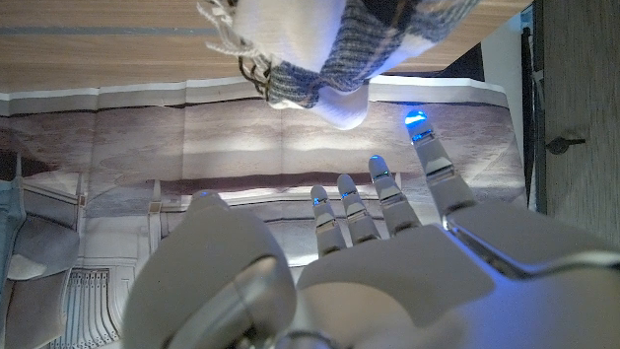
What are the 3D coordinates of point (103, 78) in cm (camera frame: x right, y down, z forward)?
(-47.5, -20.2, 51.7)

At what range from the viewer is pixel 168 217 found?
0.494 m

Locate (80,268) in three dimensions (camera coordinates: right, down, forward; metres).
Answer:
(-0.526, 0.199, 0.495)

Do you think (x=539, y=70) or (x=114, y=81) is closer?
(x=114, y=81)

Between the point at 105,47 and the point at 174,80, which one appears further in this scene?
the point at 174,80

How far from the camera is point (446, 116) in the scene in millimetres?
569

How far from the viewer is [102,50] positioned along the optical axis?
41.8 cm

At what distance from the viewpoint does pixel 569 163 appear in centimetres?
120.9

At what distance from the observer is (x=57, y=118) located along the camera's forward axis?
1.811 ft

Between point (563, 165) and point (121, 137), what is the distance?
2017 mm

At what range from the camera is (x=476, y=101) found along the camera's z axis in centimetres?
57.4

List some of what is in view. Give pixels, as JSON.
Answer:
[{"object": "scarf", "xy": [320, 56]}]

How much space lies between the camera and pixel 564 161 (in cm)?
123.2

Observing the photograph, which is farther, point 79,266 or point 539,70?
point 539,70

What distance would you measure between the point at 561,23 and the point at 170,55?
1.976m

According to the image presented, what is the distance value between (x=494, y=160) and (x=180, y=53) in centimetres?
76.2

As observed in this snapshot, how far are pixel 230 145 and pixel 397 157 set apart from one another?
0.417 meters

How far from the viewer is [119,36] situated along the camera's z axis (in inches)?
15.16
